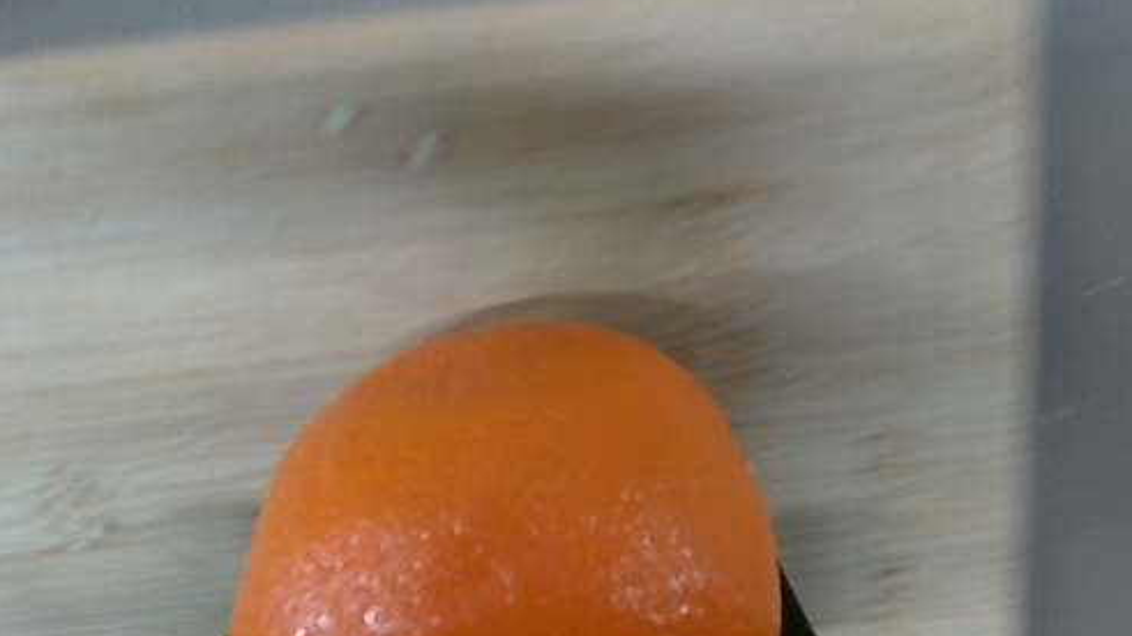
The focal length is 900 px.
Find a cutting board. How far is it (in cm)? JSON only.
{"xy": [130, 256], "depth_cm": 15.0}
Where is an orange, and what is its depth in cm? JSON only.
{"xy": [508, 586], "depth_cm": 10.0}
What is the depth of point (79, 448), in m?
0.160
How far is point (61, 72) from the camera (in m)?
0.142
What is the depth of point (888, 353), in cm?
16.0
